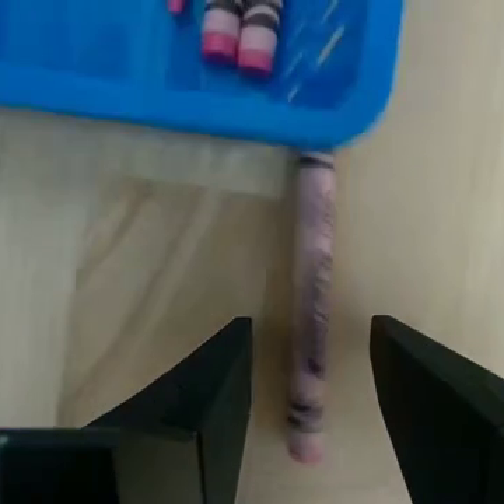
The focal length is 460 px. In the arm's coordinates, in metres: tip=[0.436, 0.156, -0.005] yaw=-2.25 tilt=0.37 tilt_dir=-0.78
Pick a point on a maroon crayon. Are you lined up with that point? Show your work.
Maroon crayon: pixel (312, 252)
Where the gripper would land: (319, 331)
Gap right in the picture ≈ -0.002 m
Gap up in the picture ≈ 0.019 m
Picture right, in the arm's axes = (cos(yaw), sin(yaw)) = (cos(-2.25), sin(-2.25)) = (-0.628, -0.778)
Picture up, in the arm's axes = (-sin(yaw), cos(yaw)) = (0.778, -0.628)
Move = gap right × picture right + gap up × picture up = -0.002 × (-0.628, -0.778) + 0.019 × (0.778, -0.628) = (0.016, -0.010) m
New position = tip + move = (0.436, 0.156) + (0.016, -0.010) = (0.452, 0.146) m
Distance to move = √(0.016² + (-0.010)²) = 0.019 m
Lined up (within 0.02 m)? 0.019 < 0.02, so yes
